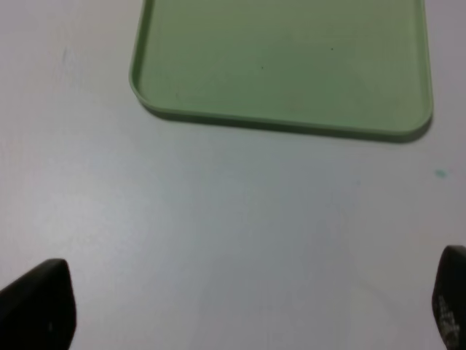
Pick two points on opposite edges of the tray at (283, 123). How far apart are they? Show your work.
Real size ≈ 26.5 cm
Opposite edges: (131, 70), (430, 70)
Apparent size = 430 − 131 = 299 px
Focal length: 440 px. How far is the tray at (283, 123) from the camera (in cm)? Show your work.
Depth = focal length × real size / apparent size = 440 × 26.5 / 299 = 39.0 cm
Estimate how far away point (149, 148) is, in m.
0.365
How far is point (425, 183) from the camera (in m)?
0.368
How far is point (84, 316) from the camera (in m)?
0.317
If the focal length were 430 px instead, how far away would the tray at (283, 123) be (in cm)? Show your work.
Depth = focal length × real size / apparent size = 430 × 26.5 / 299 = 38.1 cm
